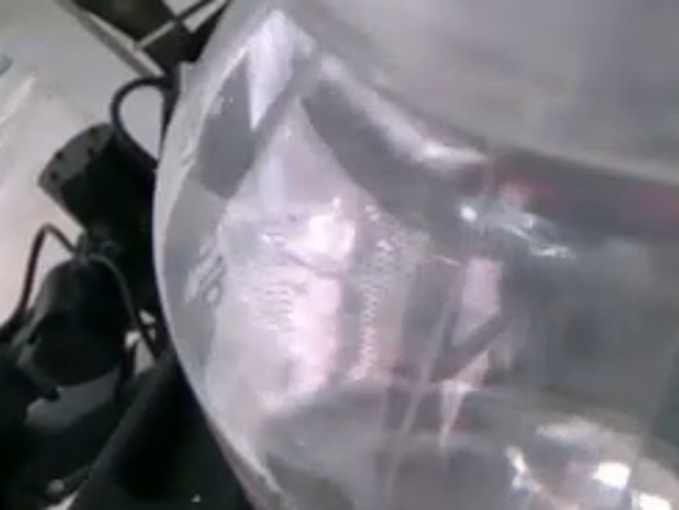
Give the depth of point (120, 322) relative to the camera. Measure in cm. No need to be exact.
Approximately 56cm.

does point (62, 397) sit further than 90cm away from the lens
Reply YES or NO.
NO

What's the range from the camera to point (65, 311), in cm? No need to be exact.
55cm, roughly.

